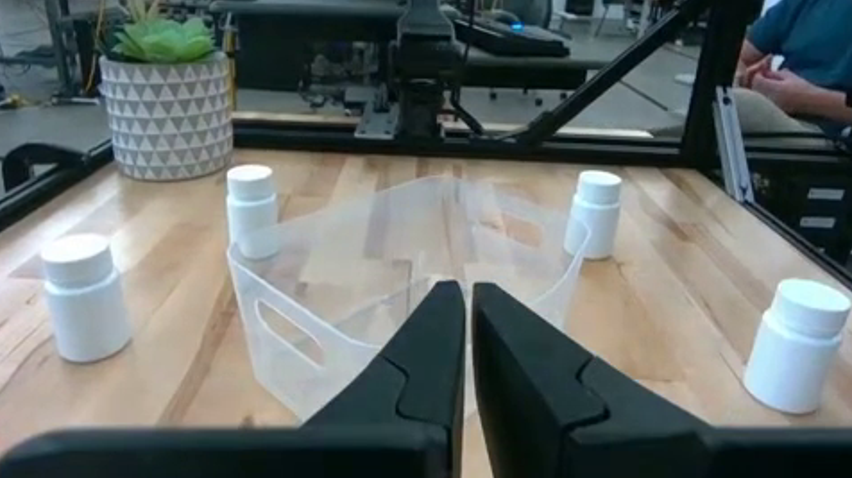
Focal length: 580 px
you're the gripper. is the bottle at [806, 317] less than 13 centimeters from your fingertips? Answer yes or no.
no
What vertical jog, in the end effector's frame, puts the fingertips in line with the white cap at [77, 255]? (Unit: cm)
Go 8.6 centimeters down.
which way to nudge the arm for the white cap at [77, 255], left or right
Pretty sure it's left.
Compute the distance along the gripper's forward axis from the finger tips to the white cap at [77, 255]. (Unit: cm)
21.1 centimeters forward.
